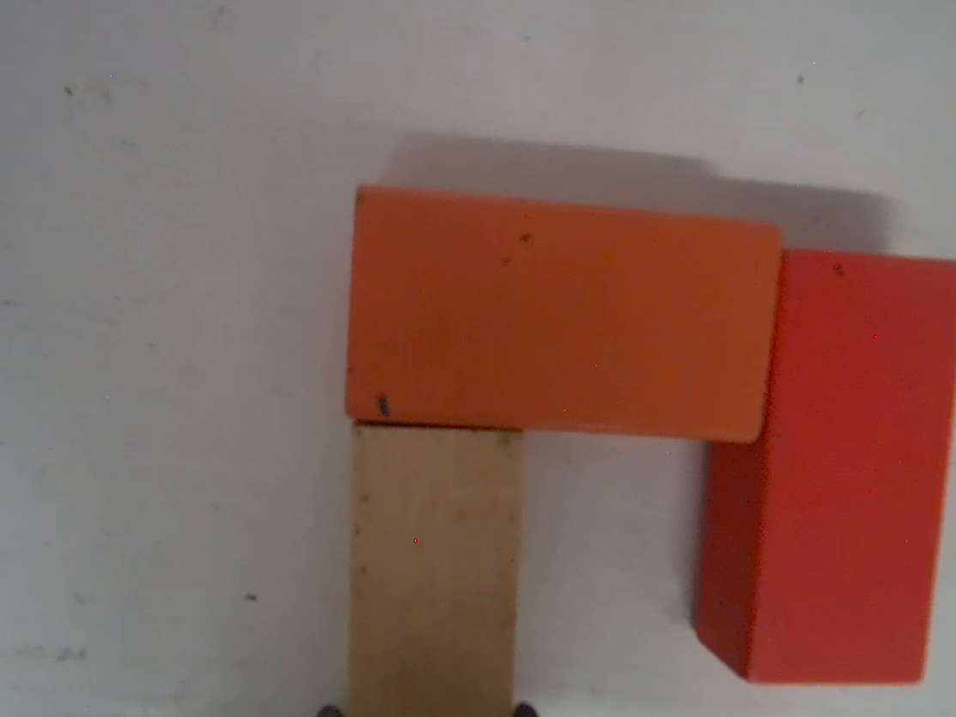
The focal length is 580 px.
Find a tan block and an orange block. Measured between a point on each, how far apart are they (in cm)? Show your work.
Tan block: at (434, 579), depth ~ 8.1 cm
Orange block: at (560, 312), depth ~ 7.9 cm
Difference across the image ~ 3.9 cm
Depth difference = 8.1 - 7.9 = 0.2 cm
Total distance = sqrt(difference across the image**2 + depth difference**2) = sqrt(3.9**2 + 0.2**2) = 3.9 cm
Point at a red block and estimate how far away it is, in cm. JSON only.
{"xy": [849, 473], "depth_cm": 8.3}
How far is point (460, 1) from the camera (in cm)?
8.7
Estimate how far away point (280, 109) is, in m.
0.09
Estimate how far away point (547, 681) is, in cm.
10.0
